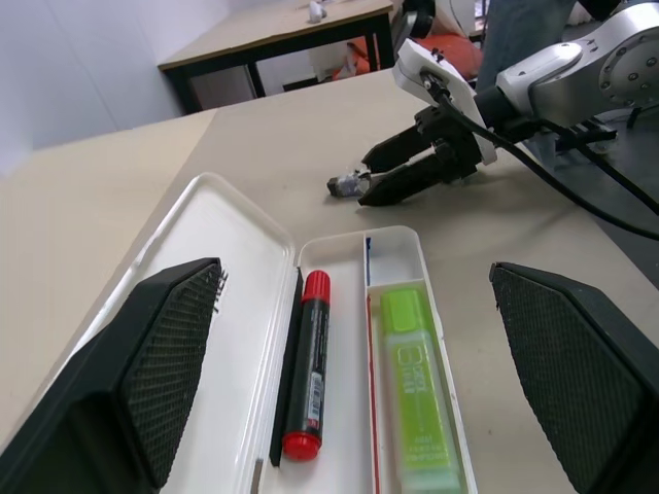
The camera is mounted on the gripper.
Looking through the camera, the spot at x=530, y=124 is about 0.313 m away.
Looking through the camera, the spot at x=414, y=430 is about 0.178 m away.
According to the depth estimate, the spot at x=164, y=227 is 0.206 m from the camera.
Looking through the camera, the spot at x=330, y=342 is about 0.246 m away.
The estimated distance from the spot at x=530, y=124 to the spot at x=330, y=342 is 0.229 m.
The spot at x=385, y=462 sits 0.181 m from the camera.
